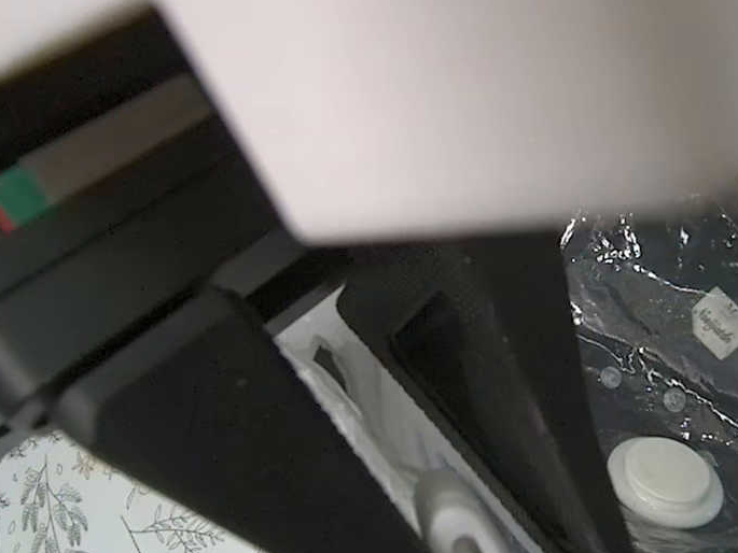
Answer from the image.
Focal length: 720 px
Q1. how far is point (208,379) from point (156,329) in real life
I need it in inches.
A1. 0.3 inches.

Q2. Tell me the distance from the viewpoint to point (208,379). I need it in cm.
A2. 9.1 centimetres.

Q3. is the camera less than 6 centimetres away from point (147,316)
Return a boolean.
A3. False

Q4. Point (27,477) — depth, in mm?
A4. 468 millimetres.

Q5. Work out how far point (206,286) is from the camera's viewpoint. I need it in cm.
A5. 9.3 centimetres.

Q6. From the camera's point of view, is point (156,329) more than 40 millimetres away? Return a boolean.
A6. True

